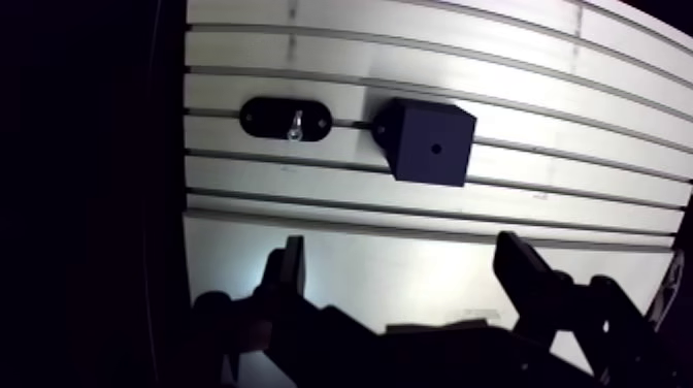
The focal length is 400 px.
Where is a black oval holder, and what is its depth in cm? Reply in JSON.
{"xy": [264, 117], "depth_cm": 42.8}
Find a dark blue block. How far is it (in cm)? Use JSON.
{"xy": [413, 155], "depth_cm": 38.4}
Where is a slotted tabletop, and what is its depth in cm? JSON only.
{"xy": [578, 175], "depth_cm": 46.3}
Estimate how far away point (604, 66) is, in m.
0.404
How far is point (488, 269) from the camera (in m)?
0.505
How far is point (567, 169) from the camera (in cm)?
46.0
